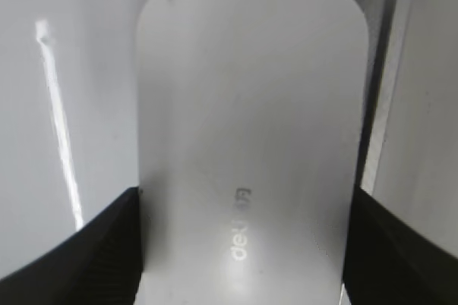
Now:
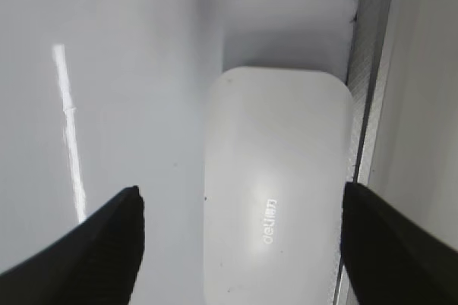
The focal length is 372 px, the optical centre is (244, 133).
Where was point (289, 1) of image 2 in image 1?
out of view
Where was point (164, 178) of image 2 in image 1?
[103, 155]
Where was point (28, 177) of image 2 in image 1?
out of view
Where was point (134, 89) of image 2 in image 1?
[49, 29]
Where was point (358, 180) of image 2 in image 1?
[367, 151]
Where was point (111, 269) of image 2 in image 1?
on the gripper
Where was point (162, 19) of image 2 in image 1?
out of view
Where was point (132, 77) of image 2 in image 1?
[43, 11]
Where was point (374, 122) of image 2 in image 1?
[389, 67]
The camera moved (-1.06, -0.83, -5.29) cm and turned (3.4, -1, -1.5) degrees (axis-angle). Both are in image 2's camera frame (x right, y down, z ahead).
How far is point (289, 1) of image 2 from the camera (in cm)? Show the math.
Same point in image 1: out of view, so can't triangulate
Estimated depth ~ 16.4 cm
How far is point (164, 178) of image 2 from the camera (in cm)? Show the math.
Same point in image 1: (103, 155)
Lens distortion: small
Corrected for the turn = (103, 155) rotated by (-3.4, 1, 1.5) degrees = (109, 173)
Shift in x = 109 - 164 = -55 px
Pixels from centre = 109 - 244 = -135 px
Depth = (focal length * move right - pixels from centre * move ahead) / shift = (372 * (-1.06) - (-135) * (-5.29)) / (-55) = (-394.32 - 714.15) / (-55) = -1108.47 / (-55) = 20.2 cm
